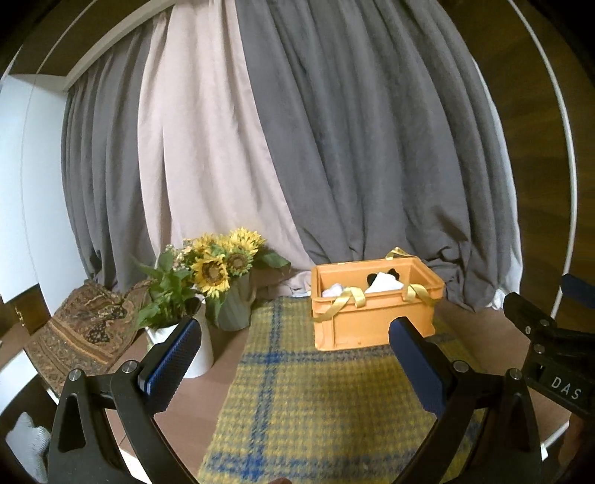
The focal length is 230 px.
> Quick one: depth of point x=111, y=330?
Point x=111, y=330 sits about 0.552 metres away.
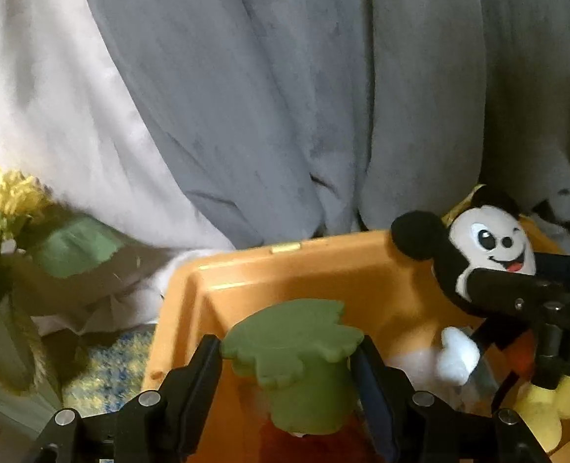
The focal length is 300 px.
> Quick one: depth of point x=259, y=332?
Point x=259, y=332 sits about 0.116 metres away.
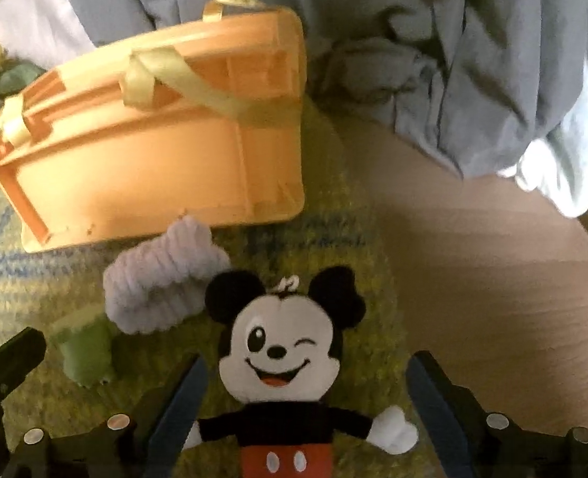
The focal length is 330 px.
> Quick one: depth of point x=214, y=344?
Point x=214, y=344 sits about 0.194 metres away.
